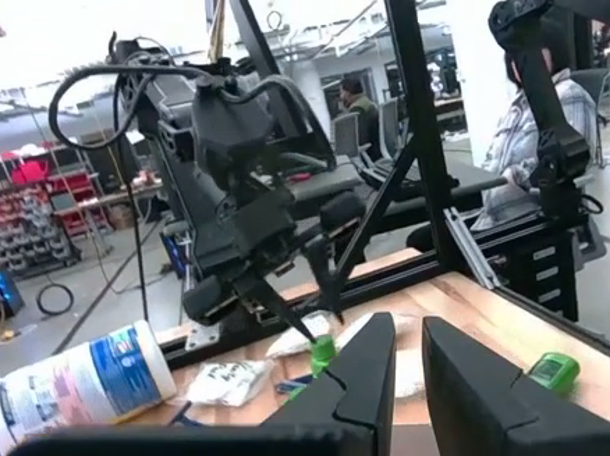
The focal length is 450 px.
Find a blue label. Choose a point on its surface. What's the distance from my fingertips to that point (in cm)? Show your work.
Where the fingertips would meet: at (407, 333), depth ≈ 11.0 cm
Blue label: at (119, 360), depth ≈ 52.6 cm
Ahead = object depth - fingertip depth = 52.6 - 11.0 = 41.6 cm
Right of the fingertips ≈ -30.0 cm
Down from the fingertips ≈ 10.6 cm
Distance = √(ahead² + right² + down²) = √(41.6² + (-30.0)² + 10.6²) = 52.4 cm
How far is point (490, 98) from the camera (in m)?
3.538
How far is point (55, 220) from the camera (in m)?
4.716
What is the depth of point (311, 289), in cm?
79.1
